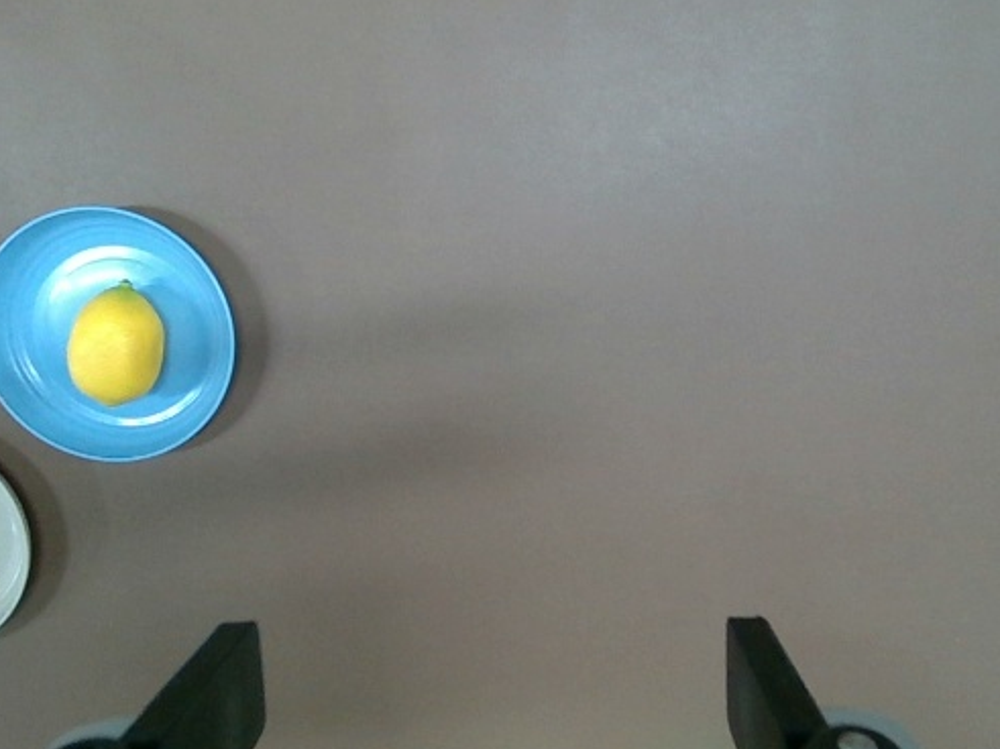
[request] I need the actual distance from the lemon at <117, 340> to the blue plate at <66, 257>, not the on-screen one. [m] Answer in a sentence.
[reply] Measured point to point, the lemon at <117, 340> and the blue plate at <66, 257> are 0.100 metres apart.
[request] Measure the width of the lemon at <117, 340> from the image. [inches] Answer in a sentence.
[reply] To grasp the lemon at <117, 340>, the gripper must open about 2.8 inches.
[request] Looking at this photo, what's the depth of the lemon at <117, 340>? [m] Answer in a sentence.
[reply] The lemon at <117, 340> has a depth from the camera of 0.560 metres.
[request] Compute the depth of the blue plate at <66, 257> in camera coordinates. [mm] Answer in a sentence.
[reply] The blue plate at <66, 257> appears at a camera distance of 603 millimetres.
